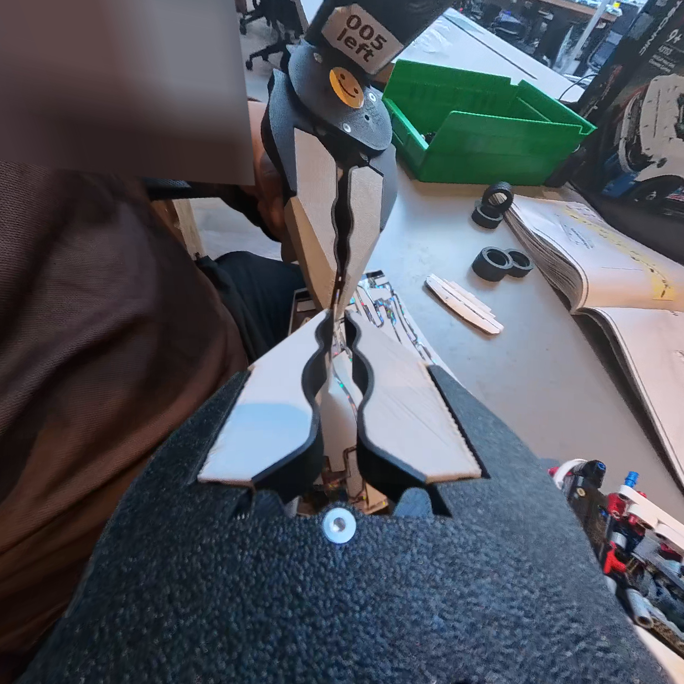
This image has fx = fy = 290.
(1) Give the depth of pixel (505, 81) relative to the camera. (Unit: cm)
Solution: Close to 55.8 centimetres.
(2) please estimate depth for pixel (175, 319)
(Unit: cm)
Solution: Its depth is about 22.7 centimetres.
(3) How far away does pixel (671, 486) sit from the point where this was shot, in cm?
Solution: Approximately 25.2 centimetres.
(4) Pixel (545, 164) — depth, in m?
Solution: I'd say 0.505 metres.
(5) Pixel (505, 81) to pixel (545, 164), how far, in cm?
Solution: Around 20.5 centimetres.
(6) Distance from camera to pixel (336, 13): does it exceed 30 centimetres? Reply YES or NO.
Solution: NO
